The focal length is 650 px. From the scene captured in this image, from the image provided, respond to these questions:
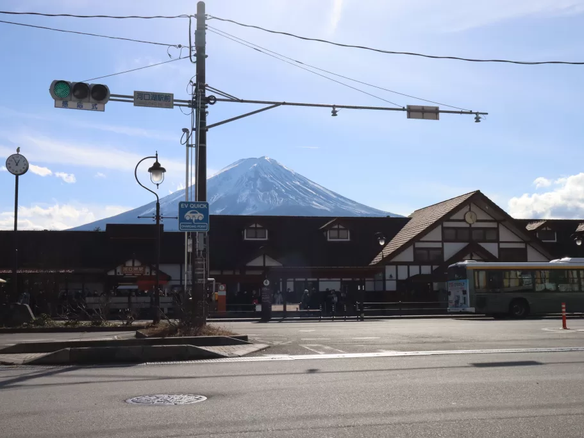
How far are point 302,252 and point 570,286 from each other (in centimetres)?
1854

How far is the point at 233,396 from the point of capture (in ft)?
27.8

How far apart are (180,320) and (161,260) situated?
26320 mm

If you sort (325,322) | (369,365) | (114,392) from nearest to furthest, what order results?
(114,392), (369,365), (325,322)

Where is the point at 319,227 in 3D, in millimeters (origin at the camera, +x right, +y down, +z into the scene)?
(2109, 639, 49890)

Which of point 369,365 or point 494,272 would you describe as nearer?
point 369,365

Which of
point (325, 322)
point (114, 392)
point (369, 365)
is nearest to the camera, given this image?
point (114, 392)

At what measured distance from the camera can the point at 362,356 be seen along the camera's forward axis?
1343cm

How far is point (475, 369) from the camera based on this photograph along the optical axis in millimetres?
11091

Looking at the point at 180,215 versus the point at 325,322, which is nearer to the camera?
the point at 180,215

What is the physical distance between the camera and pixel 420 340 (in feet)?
56.5

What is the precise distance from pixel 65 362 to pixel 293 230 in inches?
1441

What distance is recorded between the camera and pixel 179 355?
13.2 meters

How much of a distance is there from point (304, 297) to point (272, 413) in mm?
31207

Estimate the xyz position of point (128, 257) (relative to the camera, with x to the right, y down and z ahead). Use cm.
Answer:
(-1042, 245, 4171)

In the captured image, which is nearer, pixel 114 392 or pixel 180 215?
pixel 114 392

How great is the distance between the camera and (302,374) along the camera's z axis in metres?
10.7

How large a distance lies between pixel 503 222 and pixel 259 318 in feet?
73.0

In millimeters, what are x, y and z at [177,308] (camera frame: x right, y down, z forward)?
(-2972, 2325, 16932)

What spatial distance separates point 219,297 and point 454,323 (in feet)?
45.5

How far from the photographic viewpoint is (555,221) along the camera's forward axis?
53726mm

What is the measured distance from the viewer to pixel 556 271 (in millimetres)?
34104

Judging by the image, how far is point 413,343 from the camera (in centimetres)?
1643
